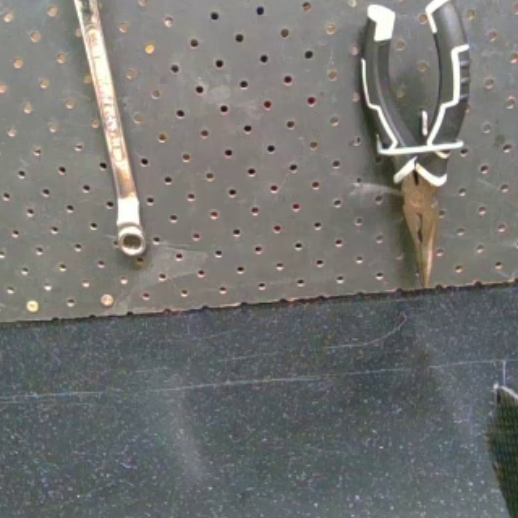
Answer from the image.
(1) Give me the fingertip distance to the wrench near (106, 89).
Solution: 9.4 in
